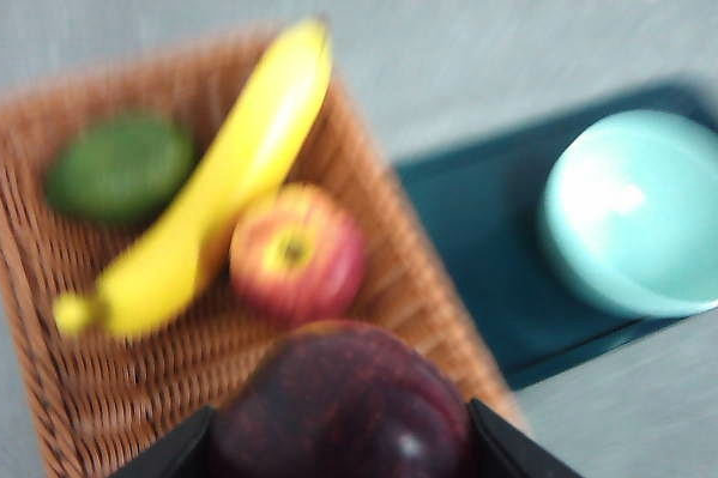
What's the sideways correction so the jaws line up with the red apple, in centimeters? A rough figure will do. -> left 2 cm
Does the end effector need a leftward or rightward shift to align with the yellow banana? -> left
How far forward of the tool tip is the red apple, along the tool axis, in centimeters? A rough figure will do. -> around 15 cm
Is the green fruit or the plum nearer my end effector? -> the plum
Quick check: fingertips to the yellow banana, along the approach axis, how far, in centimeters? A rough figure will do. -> around 18 cm
